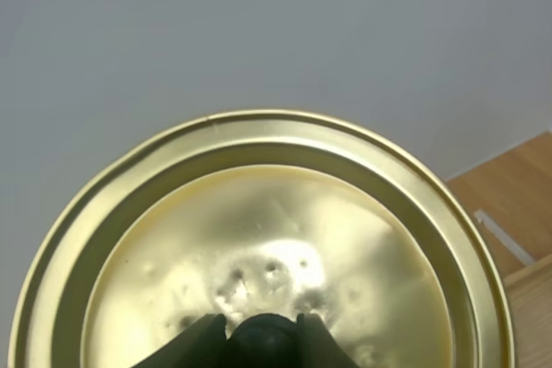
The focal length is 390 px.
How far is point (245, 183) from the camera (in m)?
0.149
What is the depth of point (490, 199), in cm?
46.1
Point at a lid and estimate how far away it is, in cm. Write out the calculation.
Position in the image: (241, 215)
Edges: (40, 250), (505, 301)
Size in pixels = √((505 - 40)² + (301 - 250)²) = 468 px
Physical size ≈ 16.2 cm
Distance = focal length · physical size / size in pixels = 390 · 16.2 / 468 = 13.5 cm
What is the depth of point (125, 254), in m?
0.145
